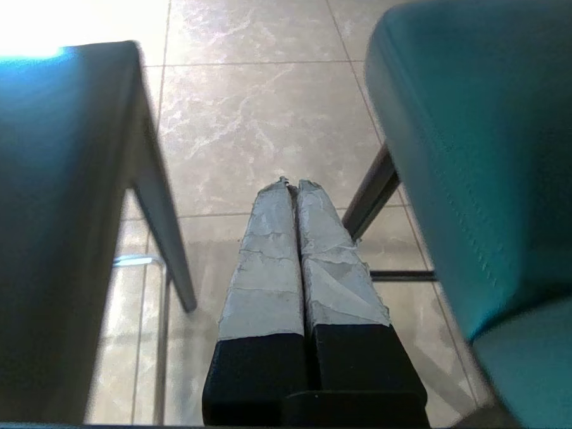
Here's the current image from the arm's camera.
How far from the camera would you say the teal stool at (513,173) is?
[a] 10 inches
[b] 15 inches
[a]
Let me know the depth of the spot at pixel (176,257).
[a] 25 inches
[b] 40 inches
[a]
Looking at this photo, what's the depth of the spot at pixel (428,118)?
[a] 11 inches
[b] 21 inches
[a]
